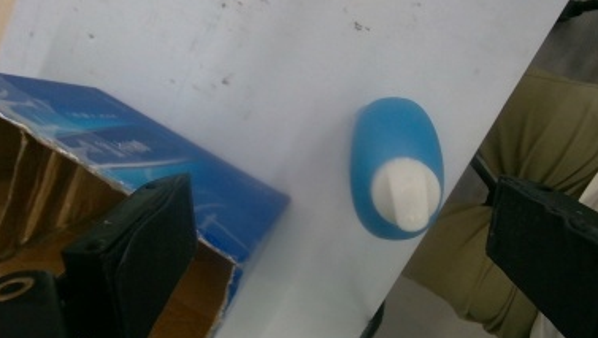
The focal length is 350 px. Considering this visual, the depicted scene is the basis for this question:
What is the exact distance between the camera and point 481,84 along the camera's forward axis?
33.2cm

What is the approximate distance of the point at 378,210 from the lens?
0.174 m

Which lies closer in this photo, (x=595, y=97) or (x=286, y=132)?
(x=286, y=132)

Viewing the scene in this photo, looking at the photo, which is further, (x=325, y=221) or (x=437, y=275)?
(x=437, y=275)

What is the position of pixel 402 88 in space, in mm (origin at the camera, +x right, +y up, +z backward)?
(103, 81, -340)

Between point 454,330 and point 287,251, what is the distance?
3.125ft

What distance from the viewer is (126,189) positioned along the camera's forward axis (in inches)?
8.23

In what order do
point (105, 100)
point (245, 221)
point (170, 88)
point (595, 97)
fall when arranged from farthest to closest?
point (595, 97), point (170, 88), point (105, 100), point (245, 221)

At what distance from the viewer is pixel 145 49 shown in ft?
1.195

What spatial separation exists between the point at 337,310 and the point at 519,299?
0.272m

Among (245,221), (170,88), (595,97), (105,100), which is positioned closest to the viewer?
(245,221)

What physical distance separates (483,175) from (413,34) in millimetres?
315

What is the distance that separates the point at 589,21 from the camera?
897mm

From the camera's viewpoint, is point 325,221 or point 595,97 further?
point 595,97

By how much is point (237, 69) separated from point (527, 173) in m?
0.417

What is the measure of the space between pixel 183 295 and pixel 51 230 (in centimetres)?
11.8

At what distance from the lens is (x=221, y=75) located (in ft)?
1.175

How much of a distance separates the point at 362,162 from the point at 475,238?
38.4 cm

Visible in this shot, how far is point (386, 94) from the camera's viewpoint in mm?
342

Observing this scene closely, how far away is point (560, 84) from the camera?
0.453 m

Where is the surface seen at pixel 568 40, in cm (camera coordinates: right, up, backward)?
(73.4, 35.0, -90.9)

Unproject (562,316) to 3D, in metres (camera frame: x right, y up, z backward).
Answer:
(0.056, -0.032, -0.072)

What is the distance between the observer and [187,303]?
287mm
